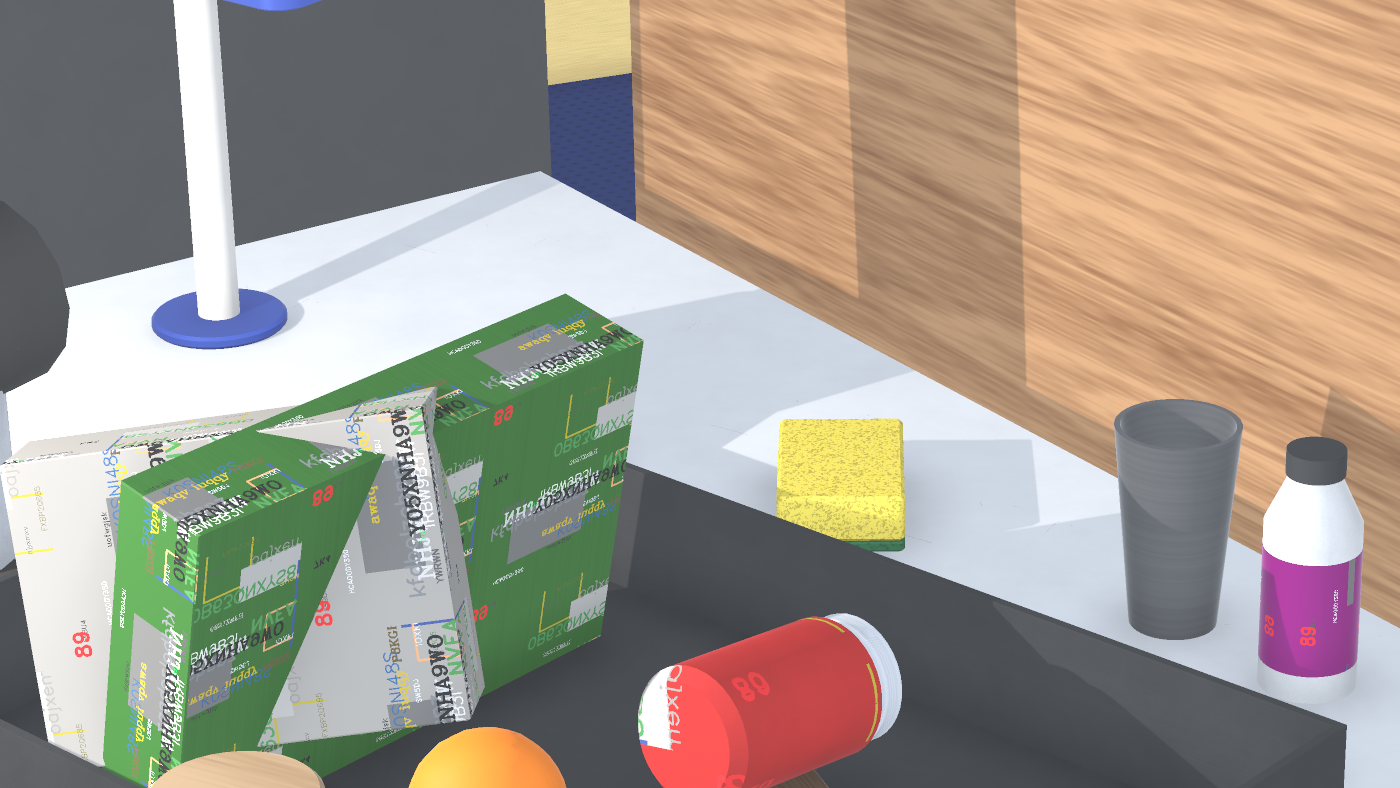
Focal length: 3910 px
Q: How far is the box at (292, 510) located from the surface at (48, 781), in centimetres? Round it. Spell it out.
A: Seventeen centimetres.
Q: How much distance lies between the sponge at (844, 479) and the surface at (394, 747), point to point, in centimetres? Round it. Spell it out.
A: Thirty-three centimetres.
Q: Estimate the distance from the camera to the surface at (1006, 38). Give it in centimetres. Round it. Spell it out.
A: Two hundred thirty-five centimetres.
